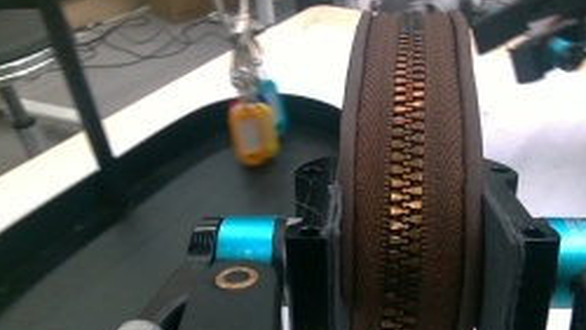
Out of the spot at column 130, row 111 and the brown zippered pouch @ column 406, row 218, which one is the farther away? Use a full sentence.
As for the spot at column 130, row 111 and the brown zippered pouch @ column 406, row 218, the farther away is the spot at column 130, row 111.
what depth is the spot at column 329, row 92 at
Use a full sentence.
The camera is separated from the spot at column 329, row 92 by 491 millimetres.
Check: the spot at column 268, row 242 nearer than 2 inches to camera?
No
